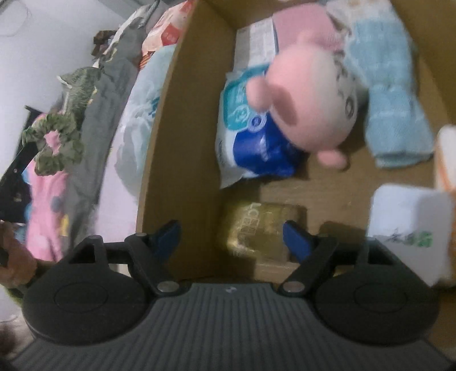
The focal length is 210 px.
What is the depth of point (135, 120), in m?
0.27
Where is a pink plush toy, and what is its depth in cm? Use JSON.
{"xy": [307, 92], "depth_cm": 14.8}
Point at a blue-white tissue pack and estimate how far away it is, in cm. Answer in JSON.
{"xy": [250, 146], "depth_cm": 21.6}
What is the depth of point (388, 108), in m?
0.14
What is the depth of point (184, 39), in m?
0.22
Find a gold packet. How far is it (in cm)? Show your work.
Pixel: (250, 228)
Edges: (254, 258), (261, 202)
Apparent size = sqrt((261 - 254)^2 + (258 - 202)^2) = 56 px
Physical size: about 5.7 cm
Depth = focal length * physical size / apparent size = 210 * 5.7 / 56 = 21.4 cm
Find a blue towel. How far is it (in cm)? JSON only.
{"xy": [399, 138], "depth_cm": 13.7}
